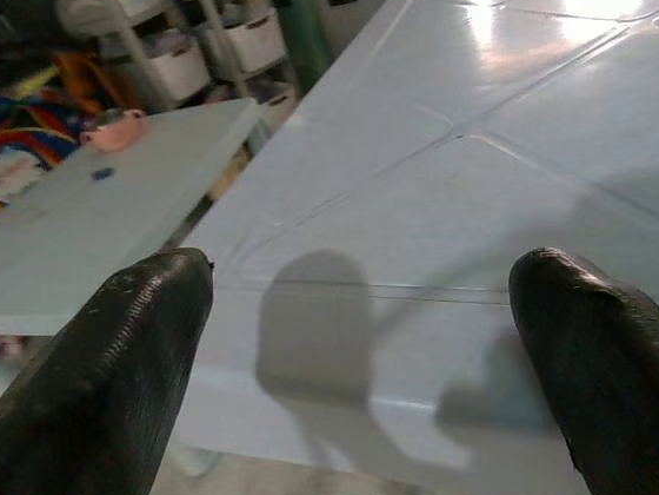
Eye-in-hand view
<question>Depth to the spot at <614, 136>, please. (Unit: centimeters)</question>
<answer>17.3 cm.</answer>
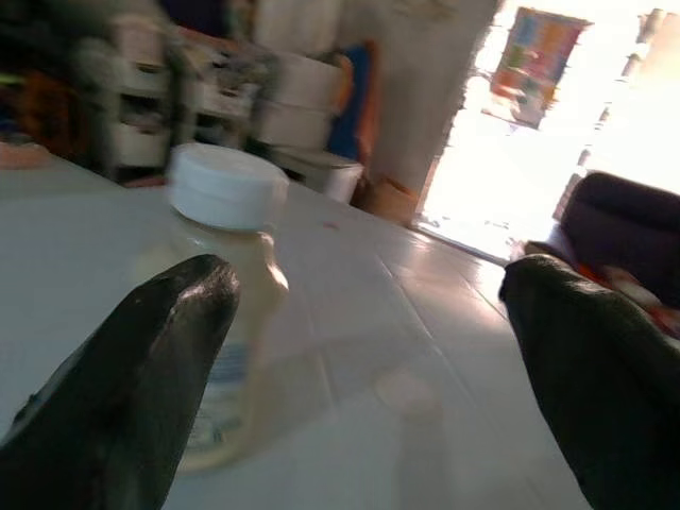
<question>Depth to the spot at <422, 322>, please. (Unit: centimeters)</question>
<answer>41.1 cm.</answer>
